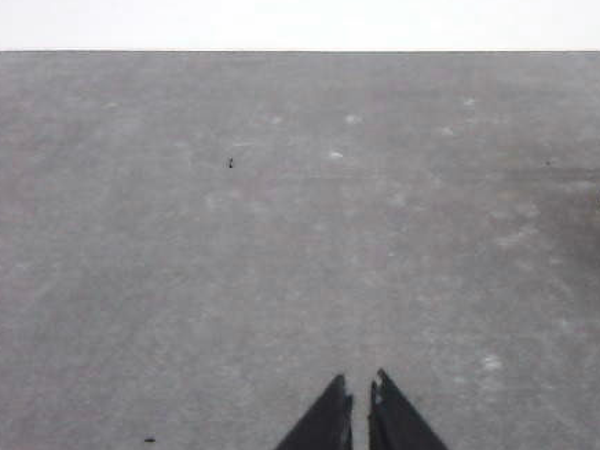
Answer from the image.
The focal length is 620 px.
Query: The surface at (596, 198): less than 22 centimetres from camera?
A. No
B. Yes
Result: A
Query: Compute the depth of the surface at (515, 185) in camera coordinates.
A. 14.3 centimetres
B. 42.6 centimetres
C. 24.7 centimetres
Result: B
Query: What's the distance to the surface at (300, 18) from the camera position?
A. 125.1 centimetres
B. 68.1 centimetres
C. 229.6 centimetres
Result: B
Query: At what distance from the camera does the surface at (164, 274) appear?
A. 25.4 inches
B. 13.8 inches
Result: B
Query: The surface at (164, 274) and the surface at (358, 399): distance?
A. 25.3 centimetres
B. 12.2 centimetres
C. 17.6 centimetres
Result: A
